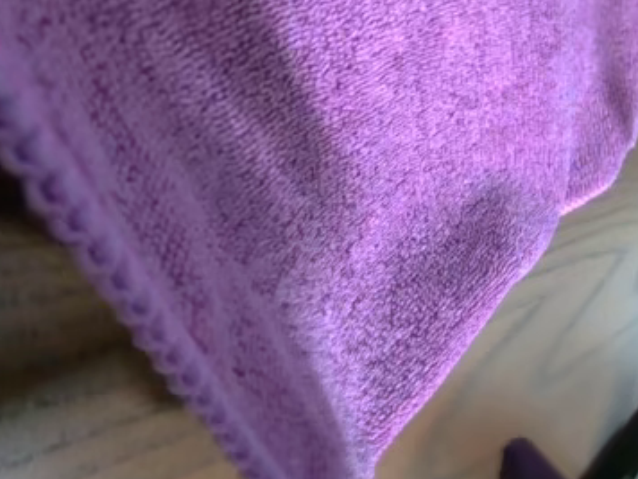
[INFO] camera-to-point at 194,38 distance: 9 cm
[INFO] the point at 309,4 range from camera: 10 cm
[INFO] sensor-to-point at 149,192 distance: 9 cm
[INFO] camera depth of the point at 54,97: 8 cm
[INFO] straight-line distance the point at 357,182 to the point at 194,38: 4 cm
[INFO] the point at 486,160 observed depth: 15 cm
